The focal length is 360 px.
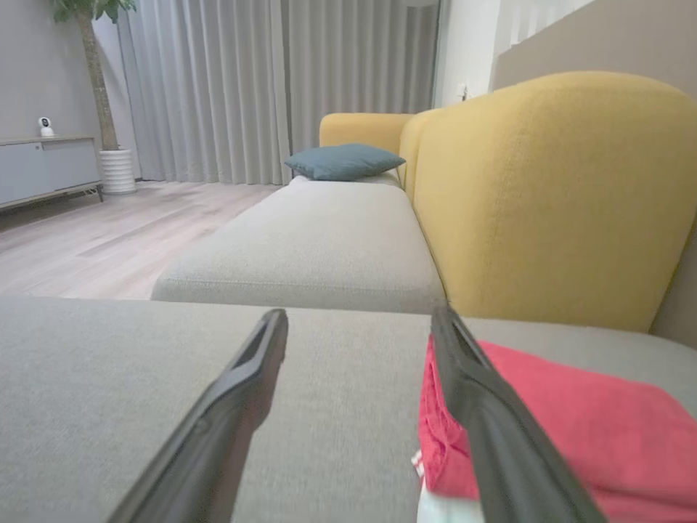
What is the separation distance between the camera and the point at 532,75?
1192mm

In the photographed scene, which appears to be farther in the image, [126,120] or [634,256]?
[126,120]

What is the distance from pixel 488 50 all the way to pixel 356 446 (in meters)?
1.927

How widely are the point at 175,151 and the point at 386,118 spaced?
91.81 inches

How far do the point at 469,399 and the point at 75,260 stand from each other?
6.748 feet

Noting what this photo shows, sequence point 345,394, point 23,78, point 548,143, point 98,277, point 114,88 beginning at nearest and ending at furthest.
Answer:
1. point 345,394
2. point 548,143
3. point 98,277
4. point 23,78
5. point 114,88

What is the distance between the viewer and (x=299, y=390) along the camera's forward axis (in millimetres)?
297

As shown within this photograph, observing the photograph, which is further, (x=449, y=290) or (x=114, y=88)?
(x=114, y=88)

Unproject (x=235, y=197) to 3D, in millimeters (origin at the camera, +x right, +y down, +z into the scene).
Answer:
(-968, -547, 3146)

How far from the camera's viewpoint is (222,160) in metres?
3.829

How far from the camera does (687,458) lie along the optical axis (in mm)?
205

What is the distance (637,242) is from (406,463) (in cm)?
48.0

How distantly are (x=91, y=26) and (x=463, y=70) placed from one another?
2.907 metres

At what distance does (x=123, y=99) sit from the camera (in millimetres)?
3561

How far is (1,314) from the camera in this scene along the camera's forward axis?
0.450m

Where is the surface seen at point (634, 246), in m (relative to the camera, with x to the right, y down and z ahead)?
(0.405, -0.022, 0.494)

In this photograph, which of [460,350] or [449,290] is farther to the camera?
[449,290]

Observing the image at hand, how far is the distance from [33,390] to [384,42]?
12.371 ft

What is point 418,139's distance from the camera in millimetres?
1610

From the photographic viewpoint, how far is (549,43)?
107.6cm

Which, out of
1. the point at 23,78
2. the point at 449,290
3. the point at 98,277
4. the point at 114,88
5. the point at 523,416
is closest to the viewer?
the point at 523,416

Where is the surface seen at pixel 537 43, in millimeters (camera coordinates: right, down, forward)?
(602, -692, 1163)

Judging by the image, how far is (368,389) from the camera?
300 millimetres
